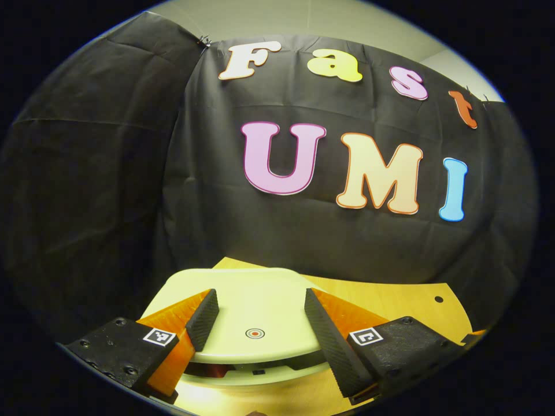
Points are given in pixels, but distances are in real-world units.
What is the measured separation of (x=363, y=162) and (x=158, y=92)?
826mm

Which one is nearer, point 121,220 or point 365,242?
point 121,220

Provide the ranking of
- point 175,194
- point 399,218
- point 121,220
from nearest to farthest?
point 121,220 → point 399,218 → point 175,194

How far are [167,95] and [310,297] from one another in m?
0.855

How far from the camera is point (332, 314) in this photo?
95 millimetres

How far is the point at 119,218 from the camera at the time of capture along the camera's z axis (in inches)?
18.00

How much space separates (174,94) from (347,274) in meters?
1.148

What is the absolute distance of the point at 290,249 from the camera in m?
0.694

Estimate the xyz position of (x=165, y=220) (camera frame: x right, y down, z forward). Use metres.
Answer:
(-0.550, 0.069, 0.775)

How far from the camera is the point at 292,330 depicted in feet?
0.354

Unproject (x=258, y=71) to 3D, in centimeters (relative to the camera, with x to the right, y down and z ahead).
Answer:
(-6.4, -65.4, 56.0)

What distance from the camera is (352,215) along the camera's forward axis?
621 mm

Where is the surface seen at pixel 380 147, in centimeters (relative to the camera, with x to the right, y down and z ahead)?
(37.5, -24.8, 55.4)

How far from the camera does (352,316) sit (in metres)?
0.088

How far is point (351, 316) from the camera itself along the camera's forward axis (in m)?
0.089

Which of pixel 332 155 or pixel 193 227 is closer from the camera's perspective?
pixel 332 155

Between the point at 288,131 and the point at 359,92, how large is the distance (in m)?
0.358

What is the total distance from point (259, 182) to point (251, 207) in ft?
0.359

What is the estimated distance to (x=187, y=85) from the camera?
59.1 centimetres

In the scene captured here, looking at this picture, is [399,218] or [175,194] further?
[175,194]

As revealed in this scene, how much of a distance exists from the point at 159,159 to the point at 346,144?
0.738 m

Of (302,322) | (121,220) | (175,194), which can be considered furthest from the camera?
(175,194)

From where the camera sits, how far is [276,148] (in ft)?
2.026
